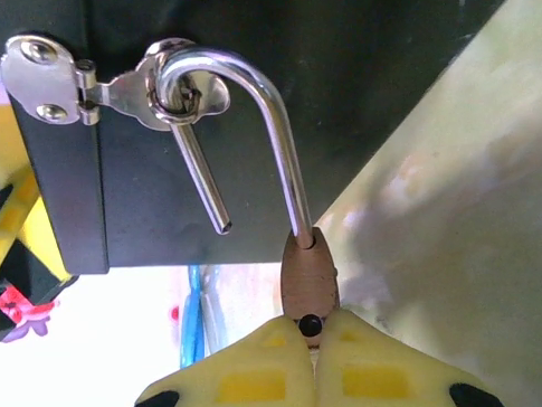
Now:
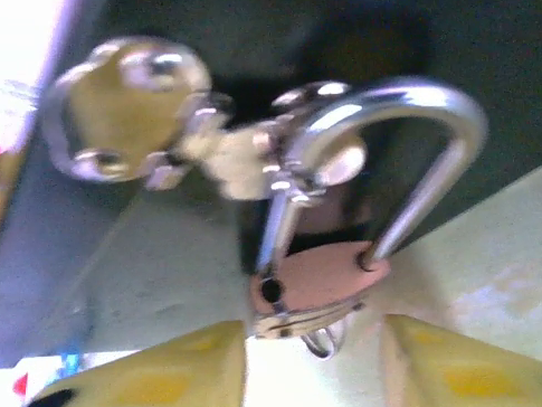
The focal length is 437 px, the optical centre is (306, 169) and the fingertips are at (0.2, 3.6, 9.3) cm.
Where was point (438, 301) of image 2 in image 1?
[373, 194]
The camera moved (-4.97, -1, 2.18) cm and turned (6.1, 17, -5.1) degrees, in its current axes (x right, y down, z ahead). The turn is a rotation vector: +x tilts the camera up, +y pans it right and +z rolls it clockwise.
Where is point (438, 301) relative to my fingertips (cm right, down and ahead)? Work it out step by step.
In image 1: (373, 194)
Lens distortion: small
With the camera's turn undone = (373, 194) rotated by (-6.1, -17, 5.1) degrees = (238, 242)
Parallax in x = 238 - 438 = -200 px
Pixels from centre = 238 - 306 = -68 px
Depth = (focal length * move right - pixels from centre * move ahead) / parallax = (437 * (-4.97) - (-68) * 2.18) / (-200) = (-2171.89 - (-148.24)) / (-200) = -2023.65 / (-200) = 10.1 cm
Right of the camera = (x - centre x) * depth / focal length = (438 - 306) * 10.1 / 437 = 3.1 cm
Down from the camera = (y - centre y) * depth / focal length = (301 - 169) * 10.1 / 437 = 3.1 cm
From the fingertips = (right, down, depth) - fingertips = (3.1, 3.1, 10.1) - (0.2, 3.6, 9.3) = (2.9, -0.5, 0.8) cm
Is that point where the fingertips would close? maybe
